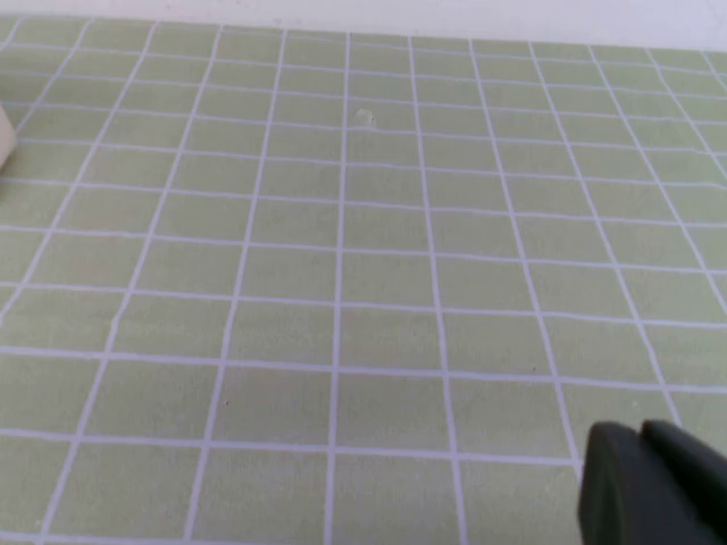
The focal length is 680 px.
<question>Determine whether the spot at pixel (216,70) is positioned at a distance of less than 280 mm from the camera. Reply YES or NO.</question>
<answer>NO</answer>
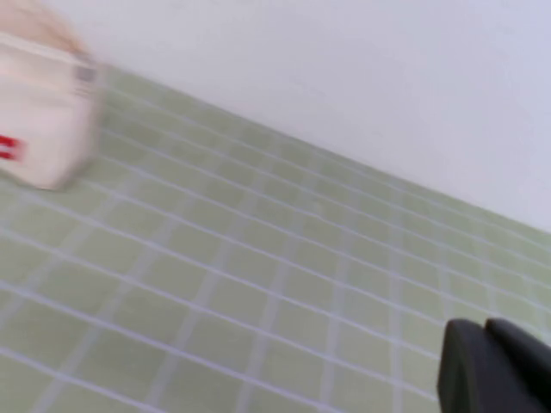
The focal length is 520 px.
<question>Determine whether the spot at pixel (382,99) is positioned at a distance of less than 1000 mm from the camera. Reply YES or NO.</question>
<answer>YES</answer>
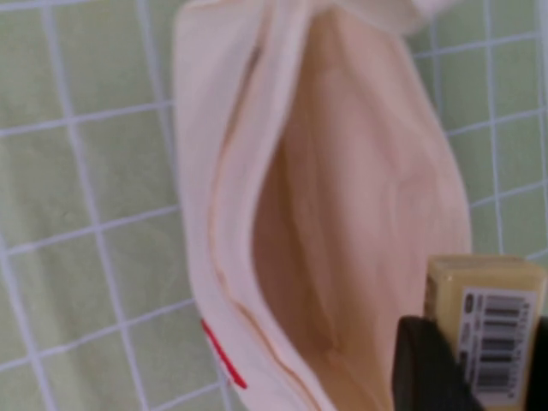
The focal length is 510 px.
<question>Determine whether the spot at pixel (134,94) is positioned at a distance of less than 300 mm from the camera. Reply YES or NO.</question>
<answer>YES</answer>
